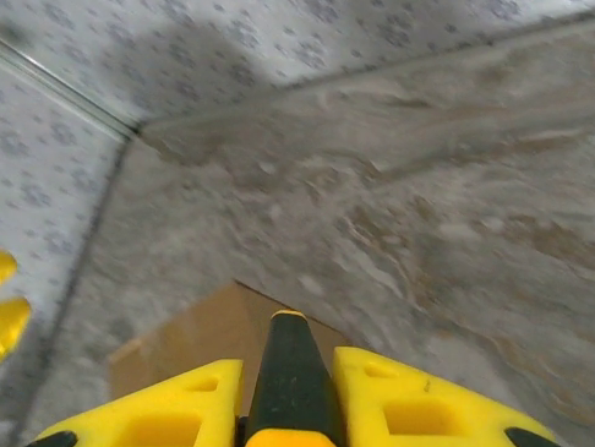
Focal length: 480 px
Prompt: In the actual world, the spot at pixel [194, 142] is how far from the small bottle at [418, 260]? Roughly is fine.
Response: No small bottle in view, so I can't say.

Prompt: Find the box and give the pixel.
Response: [196, 343]

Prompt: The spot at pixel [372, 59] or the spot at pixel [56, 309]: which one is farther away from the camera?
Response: The spot at pixel [56, 309]

